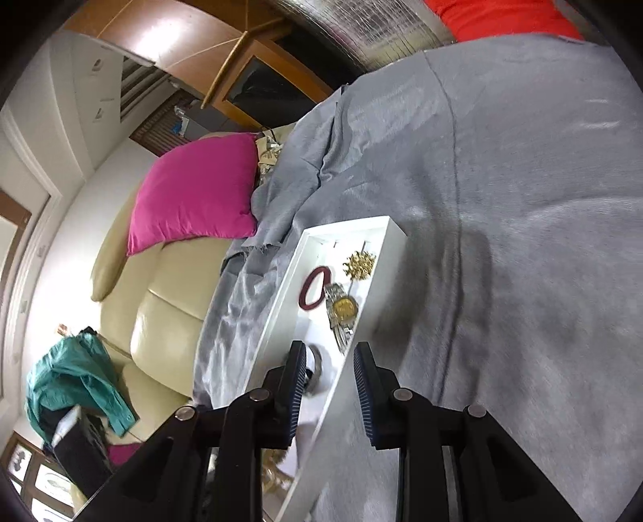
Tell me how far into the scene the watch at (342, 309) sits, measured from the camera.
25.2 cm
